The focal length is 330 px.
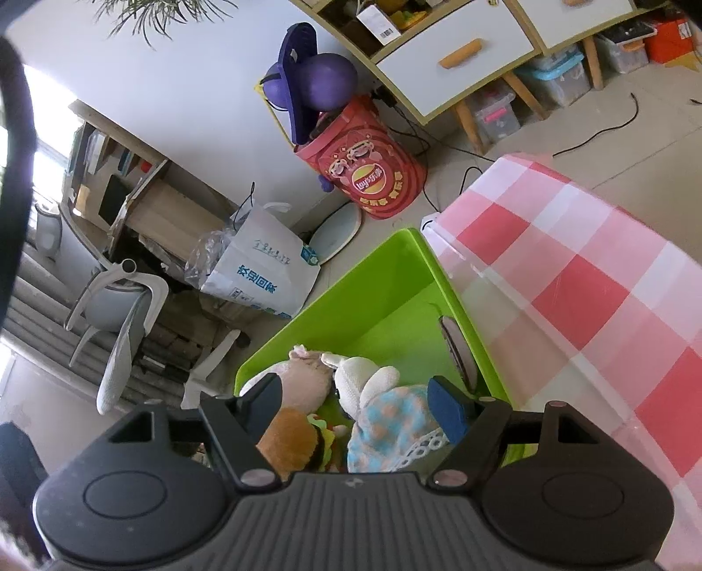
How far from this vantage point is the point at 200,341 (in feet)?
5.26

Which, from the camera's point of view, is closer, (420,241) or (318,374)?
(420,241)

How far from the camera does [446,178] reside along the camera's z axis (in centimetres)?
85.2

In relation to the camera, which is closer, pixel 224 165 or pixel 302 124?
pixel 302 124

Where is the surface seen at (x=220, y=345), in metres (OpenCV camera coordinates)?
(-0.538, 0.165, 1.246)

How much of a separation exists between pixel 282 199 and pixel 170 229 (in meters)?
0.45

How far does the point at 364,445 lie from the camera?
17.2cm

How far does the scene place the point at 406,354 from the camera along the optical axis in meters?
0.27

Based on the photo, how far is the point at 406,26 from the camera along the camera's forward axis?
529mm

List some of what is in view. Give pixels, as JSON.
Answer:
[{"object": "white plush rabbit", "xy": [367, 378]}]

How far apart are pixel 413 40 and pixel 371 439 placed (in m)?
0.75

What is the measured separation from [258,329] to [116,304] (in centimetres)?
58.4

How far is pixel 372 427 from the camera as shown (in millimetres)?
178

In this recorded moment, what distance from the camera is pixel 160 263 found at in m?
1.05

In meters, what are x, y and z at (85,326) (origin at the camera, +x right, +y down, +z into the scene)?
(-1.279, 0.103, 1.174)

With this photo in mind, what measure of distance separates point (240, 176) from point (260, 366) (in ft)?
3.35

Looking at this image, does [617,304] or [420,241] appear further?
[420,241]

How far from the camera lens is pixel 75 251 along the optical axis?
0.88 m
